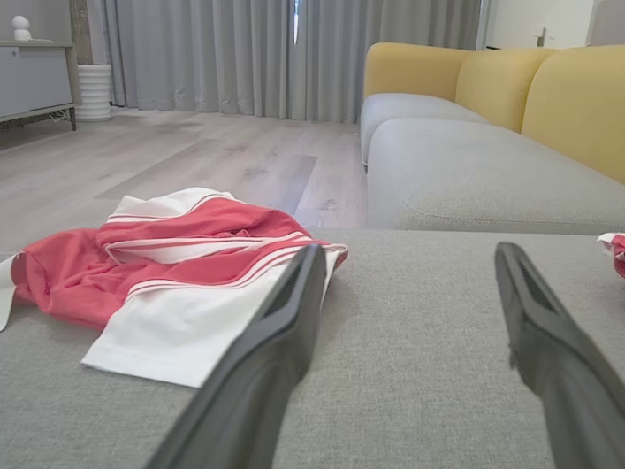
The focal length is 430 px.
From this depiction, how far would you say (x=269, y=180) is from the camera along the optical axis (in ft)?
6.708

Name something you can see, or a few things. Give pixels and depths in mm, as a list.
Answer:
- potted plant (95, 92): 3081 mm

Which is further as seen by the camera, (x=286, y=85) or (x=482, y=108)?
(x=286, y=85)

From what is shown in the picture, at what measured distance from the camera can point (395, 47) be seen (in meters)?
2.760

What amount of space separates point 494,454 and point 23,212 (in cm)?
176.6

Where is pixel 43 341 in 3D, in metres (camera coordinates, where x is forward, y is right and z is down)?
(0.323, -0.173, 0.070)

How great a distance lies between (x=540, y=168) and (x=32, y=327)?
34.99 inches

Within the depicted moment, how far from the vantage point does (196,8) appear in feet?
11.635

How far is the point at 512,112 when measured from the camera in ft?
5.569

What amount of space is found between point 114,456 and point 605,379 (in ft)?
0.787

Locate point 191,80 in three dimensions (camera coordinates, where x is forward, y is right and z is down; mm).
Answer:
(3771, -968, -1260)

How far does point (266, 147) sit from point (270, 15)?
4.843ft

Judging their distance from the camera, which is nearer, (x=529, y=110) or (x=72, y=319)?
(x=72, y=319)

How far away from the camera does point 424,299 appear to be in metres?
0.343

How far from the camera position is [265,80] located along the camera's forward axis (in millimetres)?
3709

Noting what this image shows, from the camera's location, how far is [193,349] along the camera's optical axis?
0.964ft

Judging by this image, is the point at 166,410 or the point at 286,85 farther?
the point at 286,85

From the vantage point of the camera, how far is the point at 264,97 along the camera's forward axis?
12.342 ft
